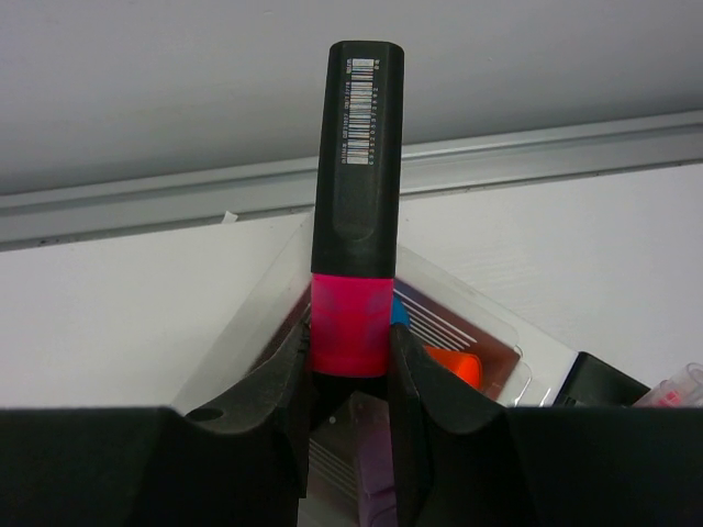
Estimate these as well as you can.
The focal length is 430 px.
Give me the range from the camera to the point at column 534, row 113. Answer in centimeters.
The depth is 33.8 cm.

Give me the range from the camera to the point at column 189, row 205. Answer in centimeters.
That's 32.9 cm.

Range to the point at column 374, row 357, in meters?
I'd estimate 0.132 m.

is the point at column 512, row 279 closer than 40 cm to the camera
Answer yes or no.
Yes

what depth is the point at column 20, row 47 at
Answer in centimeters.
Roughly 24.0 cm.

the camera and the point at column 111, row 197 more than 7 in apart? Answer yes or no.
Yes

